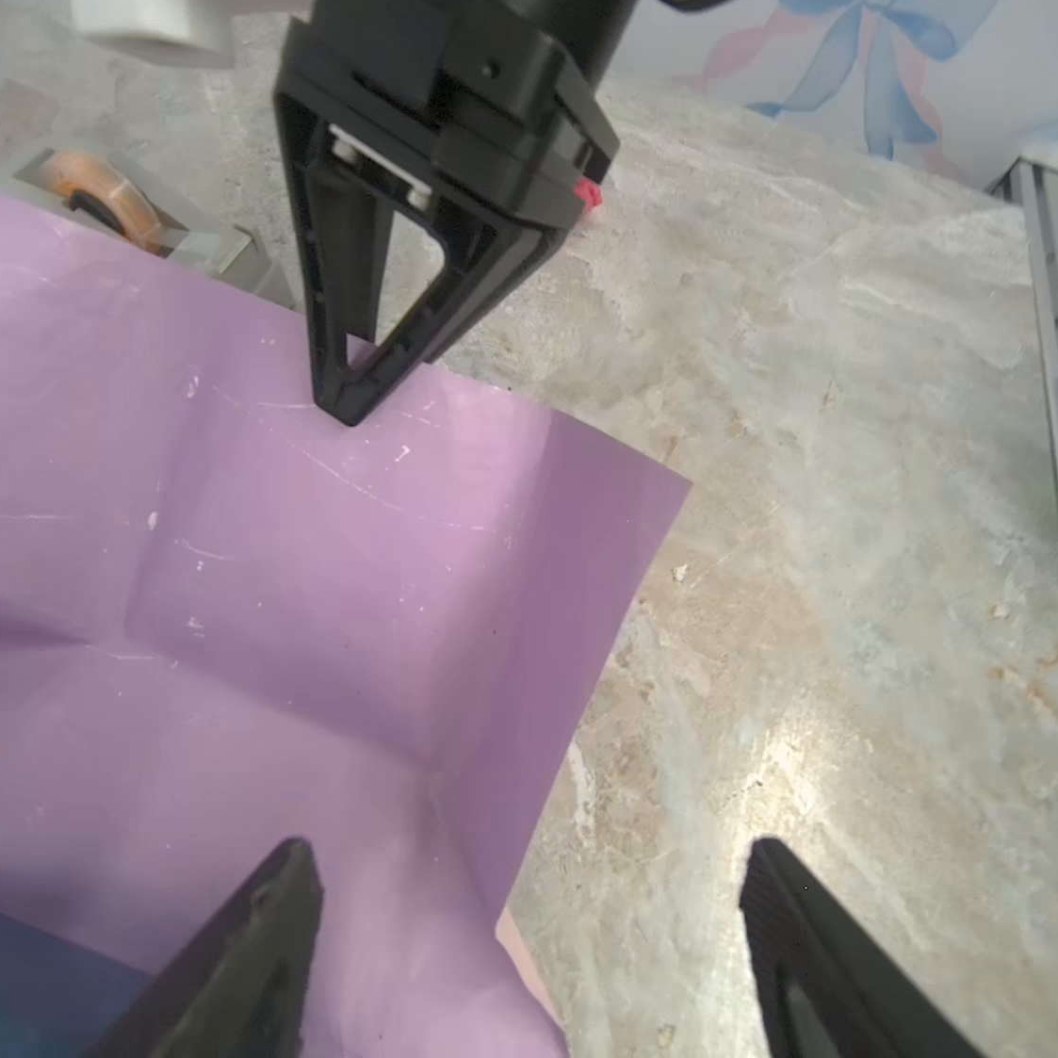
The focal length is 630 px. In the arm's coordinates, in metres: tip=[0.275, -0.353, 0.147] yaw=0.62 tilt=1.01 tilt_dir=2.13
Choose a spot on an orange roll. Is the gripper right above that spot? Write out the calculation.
Orange roll: at (106, 202)
Going straight down, the gripper lands at: (494, 898)
Gap right in the picture ~ -0.173 m
Gap up in the picture ~ 0.240 m
Picture right, in the arm's axes = (cos(yaw), sin(yaw)) = (cos(0.62), sin(0.62)) = (0.814, 0.581)
Picture up, in the arm's axes = (-sin(yaw), cos(yaw)) = (-0.581, 0.814)
Move = gap right * picture right + gap up * picture up = -0.173 * (0.814, 0.581) + 0.240 * (-0.581, 0.814) = (-0.280, 0.095) m
New position = tip + move = (0.275, -0.353) + (-0.280, 0.095) = (-0.005, -0.258) m
Length of the move = sqrt((-0.280)**2 + 0.095**2) = 0.296 m
Lined up (within 0.02 m)? 0.296 >= 0.02, so no
